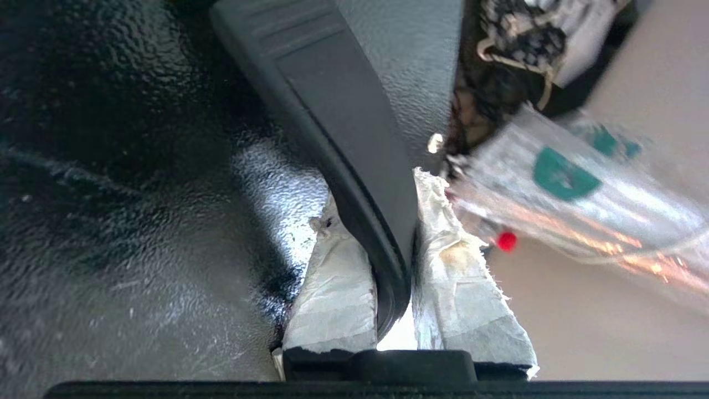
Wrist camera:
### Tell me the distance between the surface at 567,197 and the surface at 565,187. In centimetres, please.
around 1.3 cm

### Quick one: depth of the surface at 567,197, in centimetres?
around 46.0 cm

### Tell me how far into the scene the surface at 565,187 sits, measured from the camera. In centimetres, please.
around 45.9 cm

